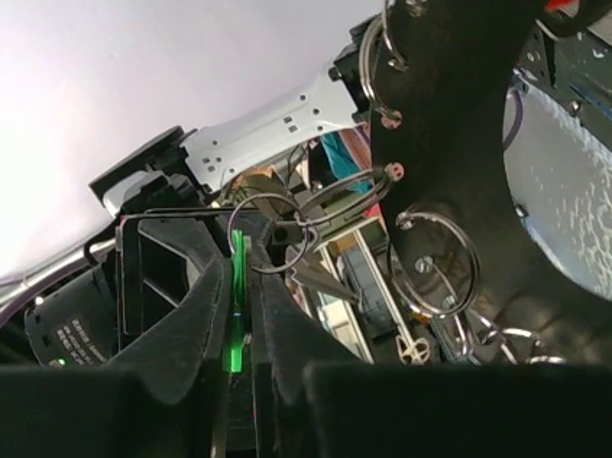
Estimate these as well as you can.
Along the depth axis, point (x=233, y=87) lies beyond point (x=295, y=109) by 0.31 meters.
Between point (x=523, y=120) and point (x=130, y=148), the more distant from the lens is point (x=130, y=148).
From where the picture was taken, point (x=184, y=44) is about 0.78 meters away.
